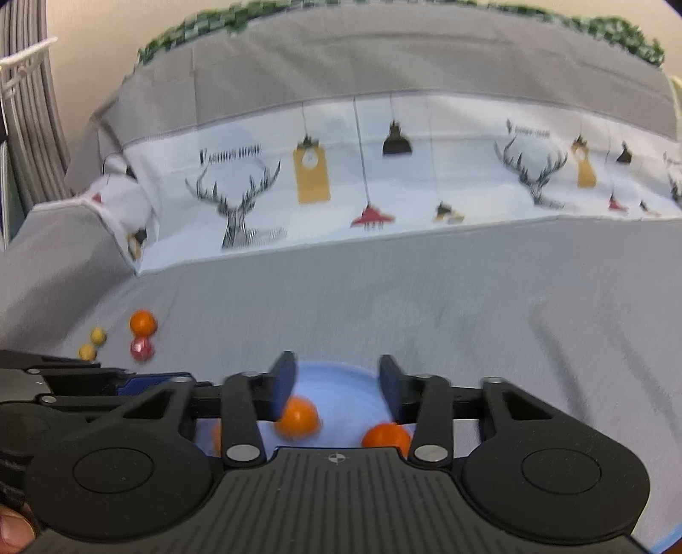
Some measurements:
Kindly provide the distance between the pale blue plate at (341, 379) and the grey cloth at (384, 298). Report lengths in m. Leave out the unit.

0.141

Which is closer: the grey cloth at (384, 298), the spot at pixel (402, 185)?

grey cloth at (384, 298)

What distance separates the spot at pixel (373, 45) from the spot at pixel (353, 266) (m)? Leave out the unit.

0.443

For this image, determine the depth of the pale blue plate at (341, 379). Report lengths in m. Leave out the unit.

0.283

